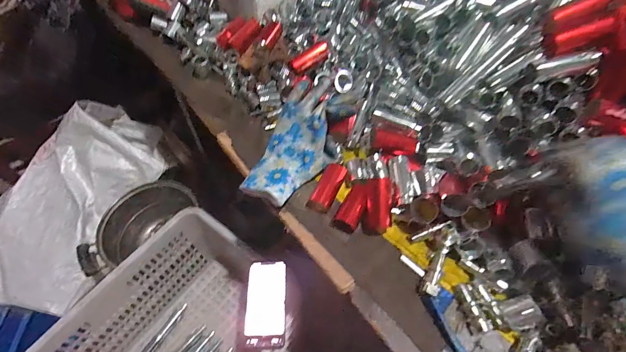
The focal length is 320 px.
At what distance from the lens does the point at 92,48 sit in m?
1.084

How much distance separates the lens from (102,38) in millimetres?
1104

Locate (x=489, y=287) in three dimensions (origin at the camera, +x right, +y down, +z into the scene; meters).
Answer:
(0.198, 0.126, 0.364)

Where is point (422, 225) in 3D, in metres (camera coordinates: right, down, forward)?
(0.135, 0.062, 0.399)

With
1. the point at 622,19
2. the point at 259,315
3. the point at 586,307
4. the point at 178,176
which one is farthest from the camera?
the point at 178,176

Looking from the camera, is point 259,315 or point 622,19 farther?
point 259,315

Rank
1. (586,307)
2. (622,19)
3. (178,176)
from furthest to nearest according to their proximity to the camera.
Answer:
(178,176) → (622,19) → (586,307)

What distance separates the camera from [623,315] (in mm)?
321

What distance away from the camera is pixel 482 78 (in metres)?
0.416

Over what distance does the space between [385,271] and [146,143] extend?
112.5cm

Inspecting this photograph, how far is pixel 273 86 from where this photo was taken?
533 millimetres

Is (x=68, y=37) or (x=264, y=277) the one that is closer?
(x=264, y=277)

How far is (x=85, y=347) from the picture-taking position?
0.721 meters

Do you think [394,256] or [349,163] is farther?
[349,163]

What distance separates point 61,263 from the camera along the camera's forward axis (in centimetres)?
90.6

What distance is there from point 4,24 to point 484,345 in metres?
1.260

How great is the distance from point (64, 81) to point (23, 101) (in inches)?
5.00

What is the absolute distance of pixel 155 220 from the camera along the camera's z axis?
1050 millimetres

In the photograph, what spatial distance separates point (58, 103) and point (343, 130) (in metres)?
1.091

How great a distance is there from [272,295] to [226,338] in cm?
33.8

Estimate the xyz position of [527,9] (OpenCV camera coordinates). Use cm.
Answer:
(28.0, -21.7, 42.3)

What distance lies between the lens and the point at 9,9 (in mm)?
844

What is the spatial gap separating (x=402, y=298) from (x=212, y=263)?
2.396 ft
